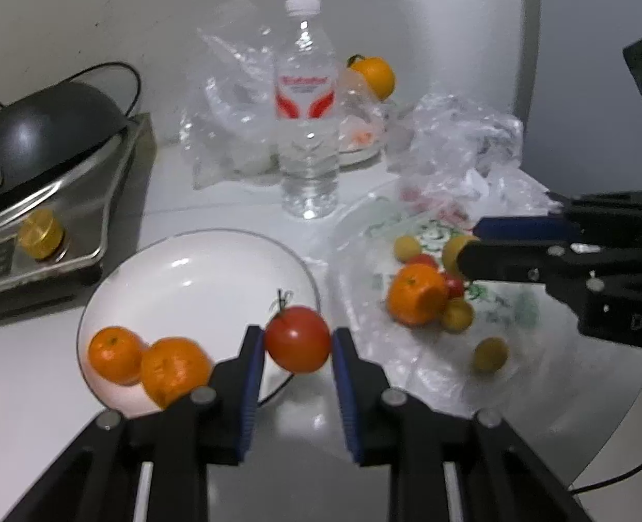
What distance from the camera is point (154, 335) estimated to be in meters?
0.208

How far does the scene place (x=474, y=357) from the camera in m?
0.192

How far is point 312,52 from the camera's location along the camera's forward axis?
23.7 cm

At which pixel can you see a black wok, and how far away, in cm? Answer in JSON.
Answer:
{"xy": [35, 141], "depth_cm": 23.3}

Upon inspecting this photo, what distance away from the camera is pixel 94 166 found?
10.85 inches

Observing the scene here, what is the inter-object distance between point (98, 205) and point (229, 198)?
0.574 ft

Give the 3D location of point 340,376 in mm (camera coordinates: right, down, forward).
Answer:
(7, 37, 98)

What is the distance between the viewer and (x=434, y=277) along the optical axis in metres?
0.218

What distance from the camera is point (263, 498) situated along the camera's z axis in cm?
13.5

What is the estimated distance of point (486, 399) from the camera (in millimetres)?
178

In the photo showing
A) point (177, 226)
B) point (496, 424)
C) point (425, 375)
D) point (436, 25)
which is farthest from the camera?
point (436, 25)

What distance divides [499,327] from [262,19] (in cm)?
47.7

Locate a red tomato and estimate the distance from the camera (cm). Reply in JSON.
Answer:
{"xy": [298, 346], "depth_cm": 11.2}

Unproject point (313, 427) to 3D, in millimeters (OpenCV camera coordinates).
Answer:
(-3, 98, 169)

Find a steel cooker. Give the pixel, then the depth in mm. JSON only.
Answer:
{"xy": [40, 234], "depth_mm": 167}

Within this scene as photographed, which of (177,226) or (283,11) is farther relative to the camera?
(283,11)

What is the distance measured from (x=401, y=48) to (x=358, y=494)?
2.491ft

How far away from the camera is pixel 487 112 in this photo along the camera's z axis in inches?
11.27

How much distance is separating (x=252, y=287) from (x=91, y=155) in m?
0.263

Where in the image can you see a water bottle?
[307, 131]

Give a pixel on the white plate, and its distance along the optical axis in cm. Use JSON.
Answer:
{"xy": [195, 281], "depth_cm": 25.2}

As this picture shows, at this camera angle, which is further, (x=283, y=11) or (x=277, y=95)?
(x=283, y=11)
